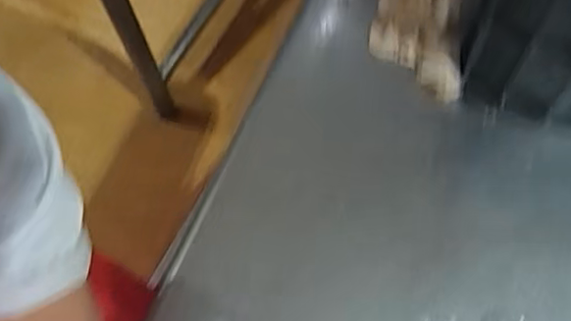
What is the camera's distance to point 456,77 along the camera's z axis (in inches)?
26.82

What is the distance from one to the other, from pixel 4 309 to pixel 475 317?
1.400 feet

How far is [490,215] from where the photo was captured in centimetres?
63.1

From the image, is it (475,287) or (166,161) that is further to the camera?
(166,161)

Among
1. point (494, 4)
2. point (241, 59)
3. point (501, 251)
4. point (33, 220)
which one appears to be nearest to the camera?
point (33, 220)

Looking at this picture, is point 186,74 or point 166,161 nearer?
point 166,161

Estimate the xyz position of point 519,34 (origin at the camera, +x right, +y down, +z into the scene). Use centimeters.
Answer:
(22.9, -12.3, 57.2)

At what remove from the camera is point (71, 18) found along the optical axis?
1.673 m

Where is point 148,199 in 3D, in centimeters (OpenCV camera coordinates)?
(-31.0, 8.8, 136.6)

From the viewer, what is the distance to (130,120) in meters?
1.472

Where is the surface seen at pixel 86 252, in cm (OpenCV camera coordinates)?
(-13.4, 6.2, 41.0)

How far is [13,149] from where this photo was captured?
1.097 feet

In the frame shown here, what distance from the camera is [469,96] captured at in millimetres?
703

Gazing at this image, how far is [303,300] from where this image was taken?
617 mm

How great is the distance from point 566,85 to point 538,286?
209 millimetres

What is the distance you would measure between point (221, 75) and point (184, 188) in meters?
0.363

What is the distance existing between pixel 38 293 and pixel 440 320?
385 millimetres

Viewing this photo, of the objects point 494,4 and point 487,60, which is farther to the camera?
point 487,60

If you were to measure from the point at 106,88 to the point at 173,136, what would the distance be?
222 millimetres

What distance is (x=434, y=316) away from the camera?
0.596m

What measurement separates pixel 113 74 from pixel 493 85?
42.88 inches

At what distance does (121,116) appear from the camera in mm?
1476

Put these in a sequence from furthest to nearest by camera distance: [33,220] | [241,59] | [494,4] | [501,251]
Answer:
[241,59] → [501,251] → [494,4] → [33,220]
